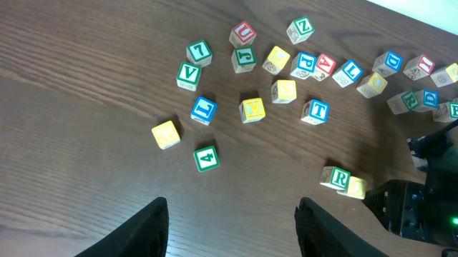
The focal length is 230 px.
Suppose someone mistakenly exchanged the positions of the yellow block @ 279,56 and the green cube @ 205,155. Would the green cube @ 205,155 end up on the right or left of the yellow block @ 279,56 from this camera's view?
right
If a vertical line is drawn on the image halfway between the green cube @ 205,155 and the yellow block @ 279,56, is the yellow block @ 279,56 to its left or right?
right
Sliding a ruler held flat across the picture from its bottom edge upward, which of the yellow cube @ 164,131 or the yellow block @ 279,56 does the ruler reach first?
the yellow cube
